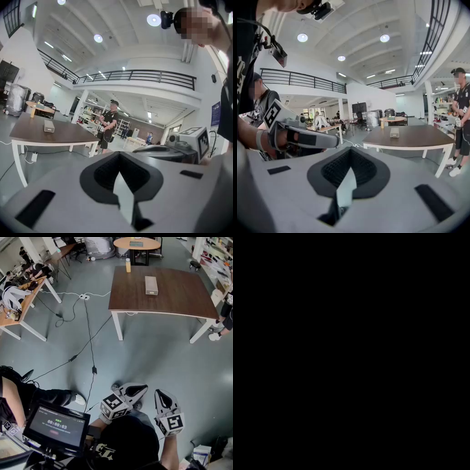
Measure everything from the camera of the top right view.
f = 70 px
Prompt: Tell me how far into the scene point [321, 80] sits, measured from the camera.
Response: 13.3 feet.

Prompt: Is point [392, 115] at less than 20 feet from the camera? Reply YES or NO.
Response: YES.

Prompt: Measure point [388, 59] to the box located at [394, 132], straight line.
Response: 24.8 feet.

Prompt: How far back from the lens is the box located at [394, 132]?
Response: 2.9 feet.

Prompt: What is the distance between the camera and point [388, 59]?
Response: 16.5 feet.

